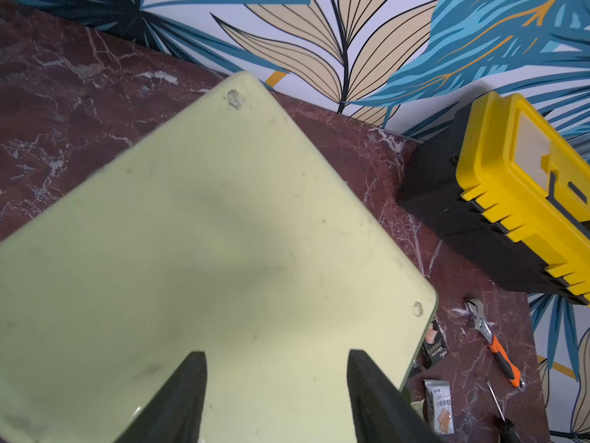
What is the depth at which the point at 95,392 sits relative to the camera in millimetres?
91

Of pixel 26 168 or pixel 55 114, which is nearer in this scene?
pixel 26 168

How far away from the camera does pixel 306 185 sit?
150 mm

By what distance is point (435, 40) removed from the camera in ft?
1.216

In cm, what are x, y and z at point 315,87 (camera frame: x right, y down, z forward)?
(3.5, -22.3, 44.4)

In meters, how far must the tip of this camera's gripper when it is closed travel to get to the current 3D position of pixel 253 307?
0.033

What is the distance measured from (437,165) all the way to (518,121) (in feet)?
0.352

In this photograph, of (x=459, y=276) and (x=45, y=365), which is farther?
(x=459, y=276)

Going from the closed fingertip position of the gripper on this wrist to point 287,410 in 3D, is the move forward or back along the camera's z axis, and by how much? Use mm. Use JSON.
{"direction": "forward", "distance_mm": 27}

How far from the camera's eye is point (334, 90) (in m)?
0.451

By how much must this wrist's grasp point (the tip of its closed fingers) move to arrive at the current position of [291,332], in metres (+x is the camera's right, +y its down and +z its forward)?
(0.005, 0.004, 0.035)

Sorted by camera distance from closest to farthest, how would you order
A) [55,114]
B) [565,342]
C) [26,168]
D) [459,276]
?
[26,168]
[55,114]
[459,276]
[565,342]

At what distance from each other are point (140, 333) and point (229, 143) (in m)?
0.095

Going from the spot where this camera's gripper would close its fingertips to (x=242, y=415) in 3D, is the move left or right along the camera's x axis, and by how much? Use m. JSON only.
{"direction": "left", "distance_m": 0.017}

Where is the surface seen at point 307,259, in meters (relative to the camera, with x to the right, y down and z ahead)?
(0.007, 0.020, 0.141)

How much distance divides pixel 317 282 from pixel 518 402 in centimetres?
65.5

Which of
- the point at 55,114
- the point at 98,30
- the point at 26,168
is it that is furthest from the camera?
the point at 98,30

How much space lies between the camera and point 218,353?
11.3cm

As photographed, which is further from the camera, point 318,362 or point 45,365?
point 318,362

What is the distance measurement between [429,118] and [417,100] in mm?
67

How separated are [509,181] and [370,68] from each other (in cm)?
25.1

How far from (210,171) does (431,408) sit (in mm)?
510

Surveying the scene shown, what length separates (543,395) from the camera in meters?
0.605

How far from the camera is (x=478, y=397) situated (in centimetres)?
49.0

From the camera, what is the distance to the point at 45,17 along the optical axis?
0.306 meters

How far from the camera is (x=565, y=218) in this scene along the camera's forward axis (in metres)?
0.374

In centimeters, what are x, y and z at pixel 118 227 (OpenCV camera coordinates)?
(-7.8, 0.3, 10.3)
